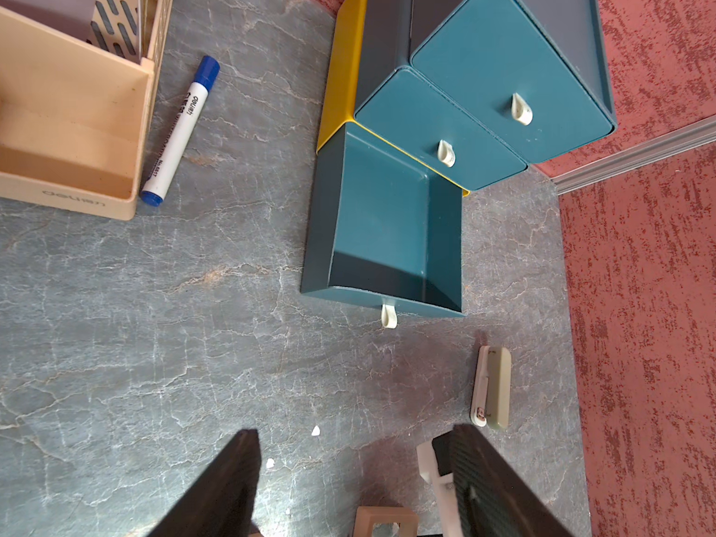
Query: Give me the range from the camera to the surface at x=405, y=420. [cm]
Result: 37.5cm
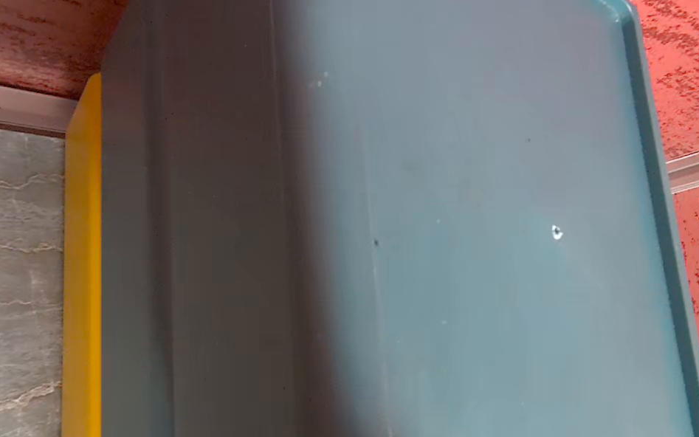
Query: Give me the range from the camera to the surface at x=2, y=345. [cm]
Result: 23.0cm
